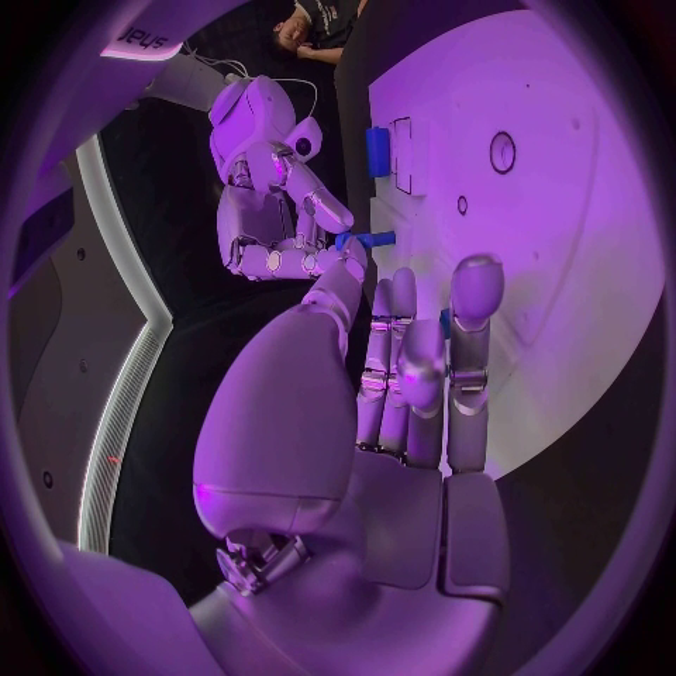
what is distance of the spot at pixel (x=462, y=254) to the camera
5.4 inches.

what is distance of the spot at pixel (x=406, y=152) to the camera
6.2 inches.

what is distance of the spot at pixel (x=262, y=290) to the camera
54.6 inches.

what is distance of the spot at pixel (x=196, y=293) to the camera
52.4 inches.

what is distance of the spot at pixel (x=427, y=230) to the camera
7.3 inches.

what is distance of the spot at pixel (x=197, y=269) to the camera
47.6 inches.

